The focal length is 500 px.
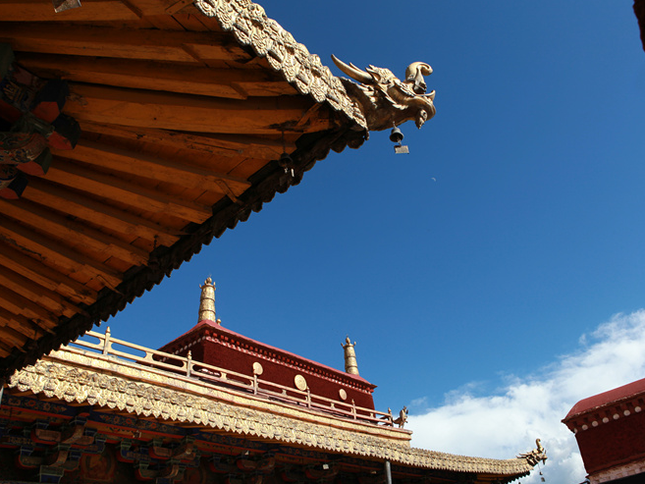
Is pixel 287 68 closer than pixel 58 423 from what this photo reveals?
Yes

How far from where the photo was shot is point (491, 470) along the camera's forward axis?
12.6 meters

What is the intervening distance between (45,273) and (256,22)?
2742mm

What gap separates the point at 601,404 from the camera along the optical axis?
50.8ft

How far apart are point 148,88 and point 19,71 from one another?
624 mm

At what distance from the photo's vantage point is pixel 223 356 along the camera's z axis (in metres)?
13.9

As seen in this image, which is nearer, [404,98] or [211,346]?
[404,98]

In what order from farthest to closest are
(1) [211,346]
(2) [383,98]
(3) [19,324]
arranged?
(1) [211,346] → (3) [19,324] → (2) [383,98]

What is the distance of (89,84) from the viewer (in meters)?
2.89

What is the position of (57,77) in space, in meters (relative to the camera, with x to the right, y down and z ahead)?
(-1.43, -0.89, 2.79)

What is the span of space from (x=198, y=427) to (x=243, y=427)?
0.70 meters

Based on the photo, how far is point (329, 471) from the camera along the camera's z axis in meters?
9.93

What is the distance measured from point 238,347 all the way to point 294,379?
7.29 feet

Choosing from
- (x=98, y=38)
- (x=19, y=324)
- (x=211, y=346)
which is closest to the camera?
(x=98, y=38)

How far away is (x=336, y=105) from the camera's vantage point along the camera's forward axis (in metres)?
2.90

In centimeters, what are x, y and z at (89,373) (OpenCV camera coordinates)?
(-301, 171, 664)

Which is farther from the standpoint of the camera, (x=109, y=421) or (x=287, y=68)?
(x=109, y=421)

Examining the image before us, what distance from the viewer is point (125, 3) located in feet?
7.66

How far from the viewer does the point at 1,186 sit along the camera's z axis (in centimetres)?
308

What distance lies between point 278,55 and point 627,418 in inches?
660

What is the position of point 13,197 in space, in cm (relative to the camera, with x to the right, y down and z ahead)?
(-195, -28, 327)

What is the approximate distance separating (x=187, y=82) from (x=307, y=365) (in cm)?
1432

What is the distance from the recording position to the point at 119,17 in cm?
242
